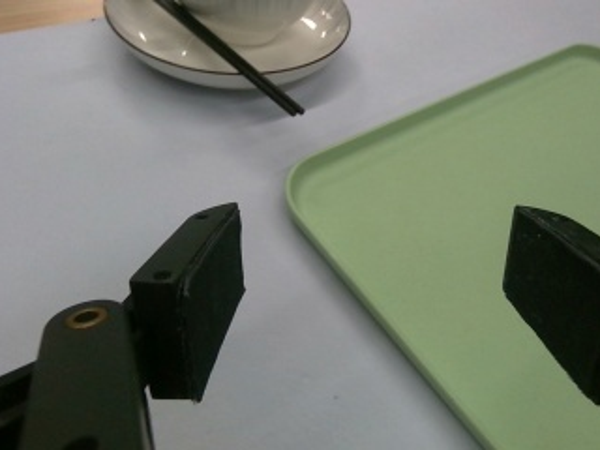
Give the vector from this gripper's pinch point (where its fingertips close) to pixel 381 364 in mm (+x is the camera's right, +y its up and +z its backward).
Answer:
(19, -63, -78)

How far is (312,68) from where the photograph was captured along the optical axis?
285mm

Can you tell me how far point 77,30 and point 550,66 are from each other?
1.340 feet

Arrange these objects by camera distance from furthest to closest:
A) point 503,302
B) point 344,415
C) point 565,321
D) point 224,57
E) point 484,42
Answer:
point 484,42, point 224,57, point 503,302, point 344,415, point 565,321

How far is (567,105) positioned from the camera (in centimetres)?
32.8

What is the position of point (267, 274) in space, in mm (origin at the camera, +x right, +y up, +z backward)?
(-17, -26, -213)

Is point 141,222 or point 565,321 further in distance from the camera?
point 141,222

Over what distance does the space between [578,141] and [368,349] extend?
24.8cm

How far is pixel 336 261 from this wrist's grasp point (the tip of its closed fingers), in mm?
99

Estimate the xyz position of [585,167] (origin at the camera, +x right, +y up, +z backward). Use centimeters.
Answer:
(21.0, 4.2, -28.1)

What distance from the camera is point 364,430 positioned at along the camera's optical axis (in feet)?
0.559

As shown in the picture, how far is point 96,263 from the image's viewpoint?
209 millimetres

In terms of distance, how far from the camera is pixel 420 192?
0.822 ft

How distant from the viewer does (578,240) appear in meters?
0.078

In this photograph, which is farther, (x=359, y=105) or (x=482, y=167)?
(x=359, y=105)

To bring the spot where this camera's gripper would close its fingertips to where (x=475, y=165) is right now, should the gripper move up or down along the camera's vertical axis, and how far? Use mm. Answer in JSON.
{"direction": "up", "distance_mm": 43}

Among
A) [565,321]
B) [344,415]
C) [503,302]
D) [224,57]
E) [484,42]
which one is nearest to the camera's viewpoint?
[565,321]

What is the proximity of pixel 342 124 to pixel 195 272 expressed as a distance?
0.234 m

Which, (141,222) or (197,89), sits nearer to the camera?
(141,222)

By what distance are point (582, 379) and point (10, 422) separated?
0.096 metres

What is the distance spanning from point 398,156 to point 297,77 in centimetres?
9.1

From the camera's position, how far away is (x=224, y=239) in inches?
3.61

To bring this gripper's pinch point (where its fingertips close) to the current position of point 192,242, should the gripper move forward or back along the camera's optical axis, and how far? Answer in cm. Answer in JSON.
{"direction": "back", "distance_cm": 2.4}

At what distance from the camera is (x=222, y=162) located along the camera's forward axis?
0.258 meters

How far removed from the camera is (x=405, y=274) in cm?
21.3

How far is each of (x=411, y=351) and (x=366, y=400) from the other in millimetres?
30

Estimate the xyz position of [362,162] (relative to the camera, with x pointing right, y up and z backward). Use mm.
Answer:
(41, 41, -261)
